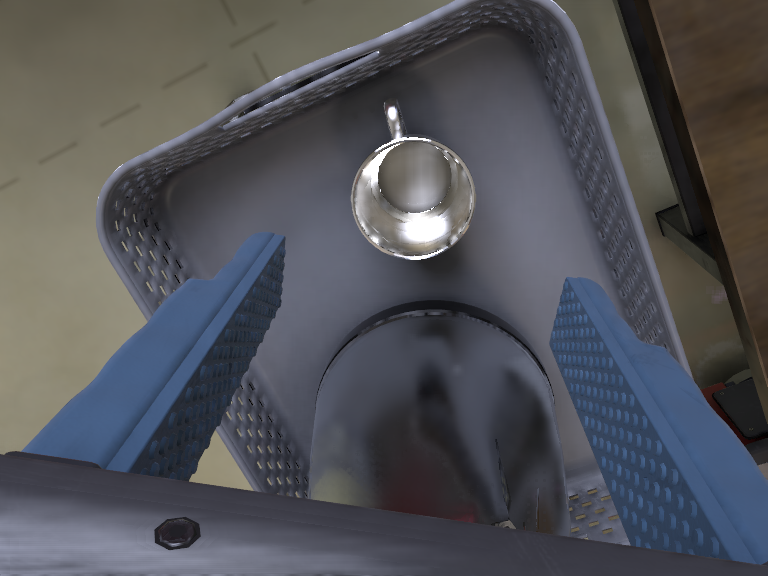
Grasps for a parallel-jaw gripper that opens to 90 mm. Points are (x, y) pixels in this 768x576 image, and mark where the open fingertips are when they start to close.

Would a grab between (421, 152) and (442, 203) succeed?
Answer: No

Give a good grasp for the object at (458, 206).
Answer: [[335, 182], [493, 190]]

